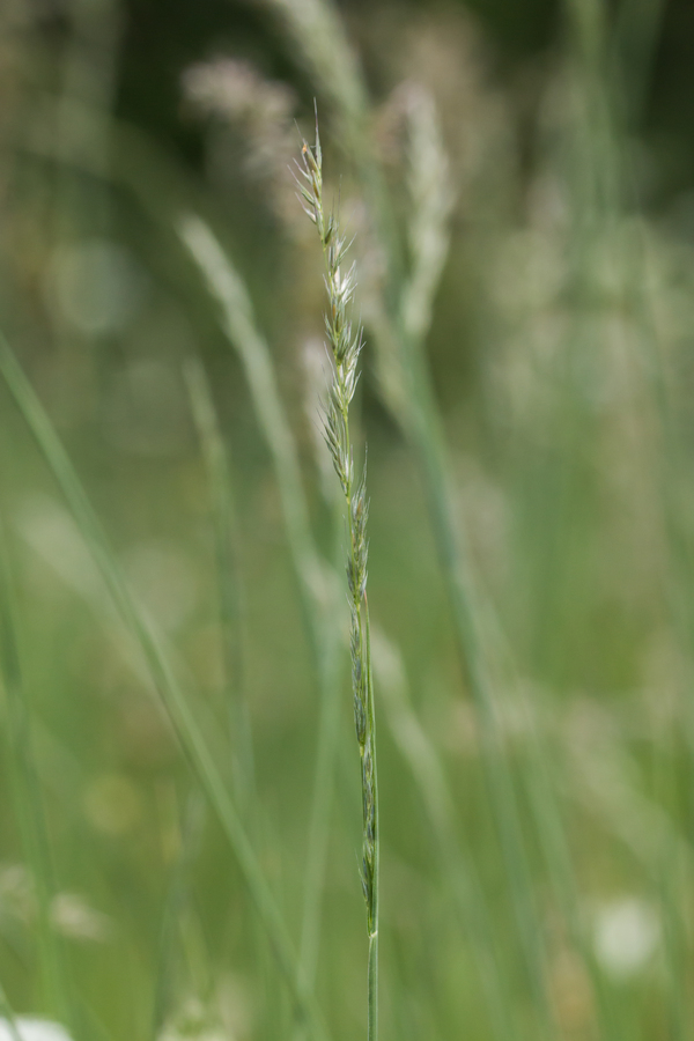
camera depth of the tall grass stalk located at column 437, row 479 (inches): 12.2
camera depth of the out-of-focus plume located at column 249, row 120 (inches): 12.5
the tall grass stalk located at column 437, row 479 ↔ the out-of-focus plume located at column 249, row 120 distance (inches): 3.4
